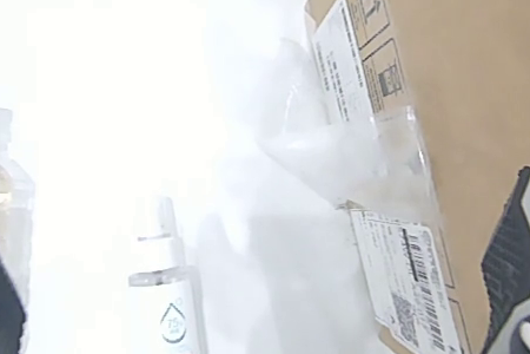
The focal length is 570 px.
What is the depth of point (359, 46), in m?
0.287
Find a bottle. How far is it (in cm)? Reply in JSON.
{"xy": [165, 328], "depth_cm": 33.6}
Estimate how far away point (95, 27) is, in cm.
38.3
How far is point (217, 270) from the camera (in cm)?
37.9
